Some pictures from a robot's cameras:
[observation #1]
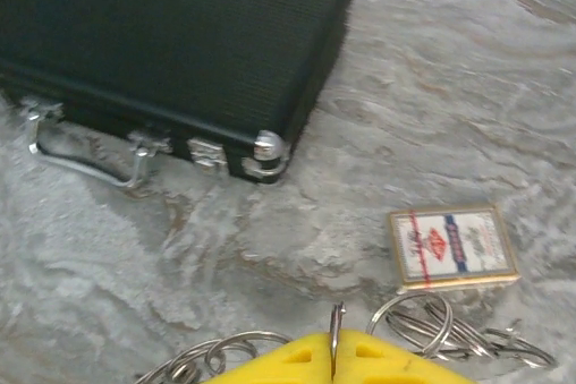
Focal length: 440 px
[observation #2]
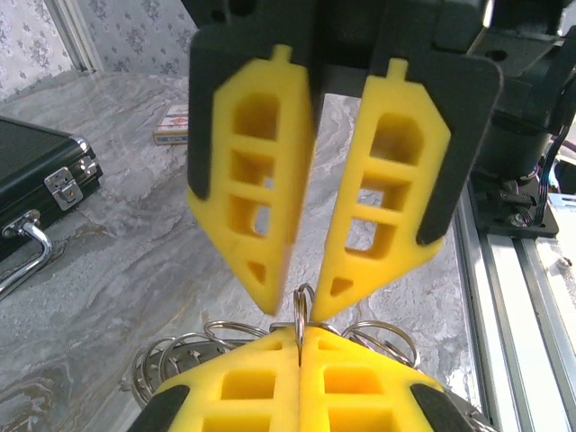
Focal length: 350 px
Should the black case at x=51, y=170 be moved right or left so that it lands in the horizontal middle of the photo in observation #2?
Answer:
right
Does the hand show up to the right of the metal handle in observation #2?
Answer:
yes
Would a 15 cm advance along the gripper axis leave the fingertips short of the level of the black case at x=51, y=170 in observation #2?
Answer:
yes
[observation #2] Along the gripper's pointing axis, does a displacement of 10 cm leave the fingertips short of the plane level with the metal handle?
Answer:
yes
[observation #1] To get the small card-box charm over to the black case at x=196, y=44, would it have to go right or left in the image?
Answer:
left
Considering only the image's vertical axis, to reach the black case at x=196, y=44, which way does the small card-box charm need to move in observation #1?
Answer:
up
